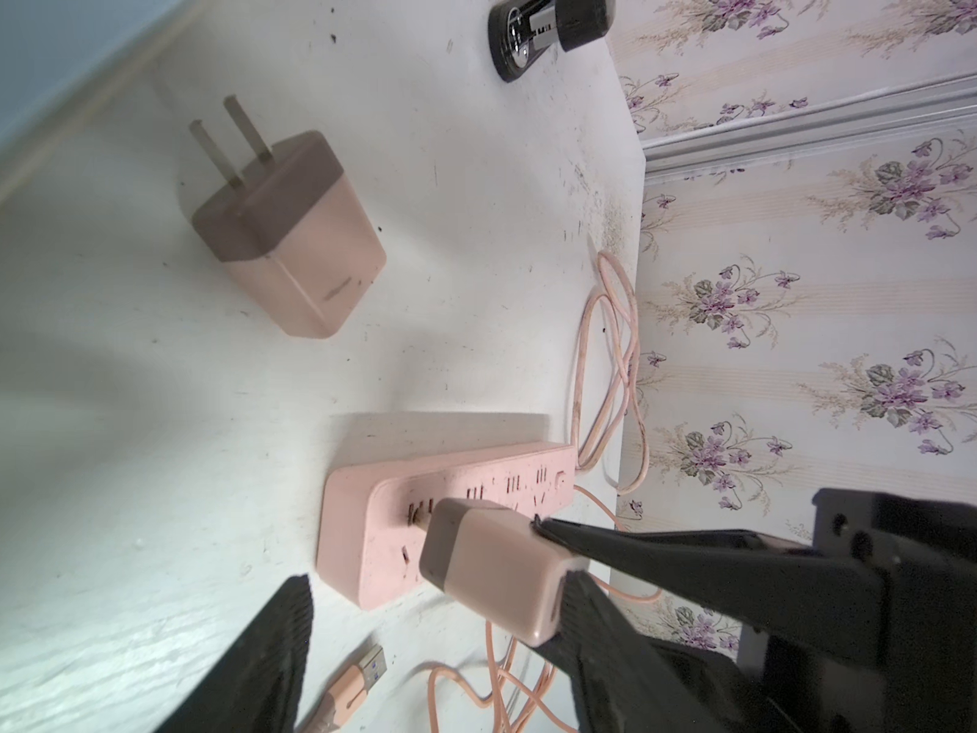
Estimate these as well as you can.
If the pink charger adapter at pixel (487, 572) and the black cylinder at pixel (551, 31) were lined up directly in front of the lens without changing how far each is from it, which would be at least partly hidden, the black cylinder at pixel (551, 31) or the pink charger adapter at pixel (487, 572)?
the black cylinder

From the camera's view, would pushing the black cylinder at pixel (551, 31) on its left side make it slide toward the loose USB plug at pixel (361, 672)?
no

To push the black cylinder at pixel (551, 31) toward the pink power strip at pixel (386, 520), which side of the black cylinder at pixel (551, 31) does my hand go on, right or left, from the camera's view?
right

In standard image coordinates, where y grows downward, which of the pink charger adapter at pixel (487, 572) or the black cylinder at pixel (551, 31) has the larger y value?
the pink charger adapter

